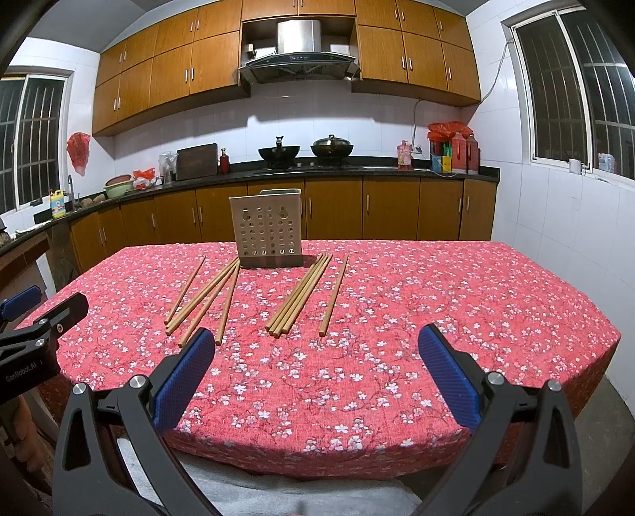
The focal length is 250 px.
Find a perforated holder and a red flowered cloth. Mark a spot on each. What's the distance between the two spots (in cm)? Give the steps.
Perforated holder: pixel (268, 221), depth ~ 43.9 cm
Red flowered cloth: pixel (351, 402), depth ~ 19.4 cm
Difference across the image ~ 23.2 cm
Depth difference = 43.9 - 19.4 = 24.5 cm
Distance = sqrt(difference across the image**2 + depth difference**2) = sqrt(23.2**2 + 24.5**2) = 33.7 cm
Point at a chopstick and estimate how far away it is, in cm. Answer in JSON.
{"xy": [336, 289], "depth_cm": 38.3}
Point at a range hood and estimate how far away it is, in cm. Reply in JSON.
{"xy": [298, 58], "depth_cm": 128.6}
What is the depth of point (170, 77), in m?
1.292
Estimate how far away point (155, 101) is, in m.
1.360
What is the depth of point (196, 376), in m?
0.085
